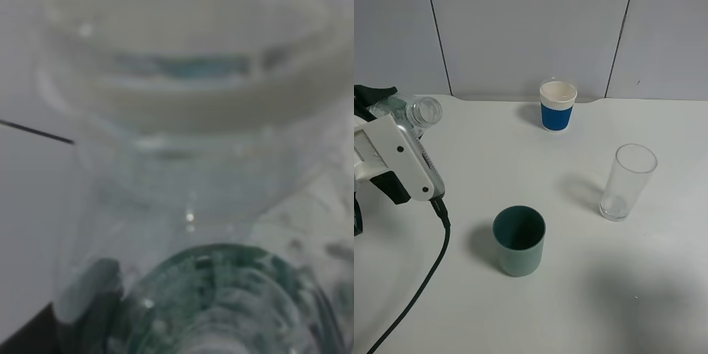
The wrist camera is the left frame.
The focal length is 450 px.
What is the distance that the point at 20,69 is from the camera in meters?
0.349

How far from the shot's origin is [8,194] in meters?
0.340

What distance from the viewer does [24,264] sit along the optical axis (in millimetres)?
336

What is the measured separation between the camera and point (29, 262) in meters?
0.336

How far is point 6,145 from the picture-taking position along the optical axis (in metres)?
0.344

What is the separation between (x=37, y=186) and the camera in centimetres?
33.7

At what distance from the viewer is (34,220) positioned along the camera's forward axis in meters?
0.336
